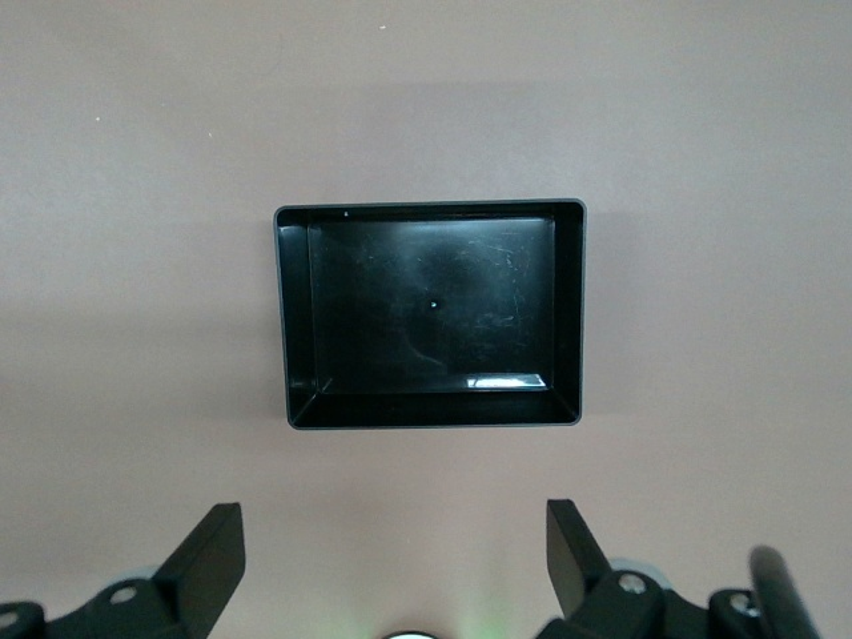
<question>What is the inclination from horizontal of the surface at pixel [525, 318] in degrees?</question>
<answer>0</answer>
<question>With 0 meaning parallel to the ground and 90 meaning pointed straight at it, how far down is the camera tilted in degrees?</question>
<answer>81</answer>
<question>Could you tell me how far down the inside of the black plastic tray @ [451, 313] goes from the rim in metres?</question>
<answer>0.083</answer>
